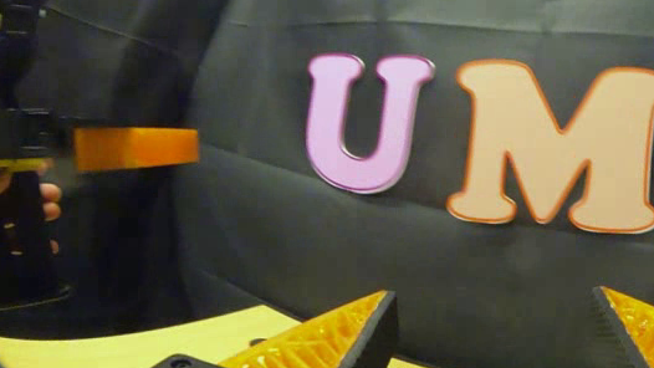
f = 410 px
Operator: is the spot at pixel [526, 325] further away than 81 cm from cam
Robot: No
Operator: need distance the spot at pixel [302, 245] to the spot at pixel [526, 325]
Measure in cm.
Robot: About 43.8 cm
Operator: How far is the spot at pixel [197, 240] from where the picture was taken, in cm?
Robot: About 101.0 cm
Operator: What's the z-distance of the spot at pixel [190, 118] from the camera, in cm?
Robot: About 113.2 cm
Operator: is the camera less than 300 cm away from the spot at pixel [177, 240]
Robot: Yes
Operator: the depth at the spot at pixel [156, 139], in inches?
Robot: About 13.9 in
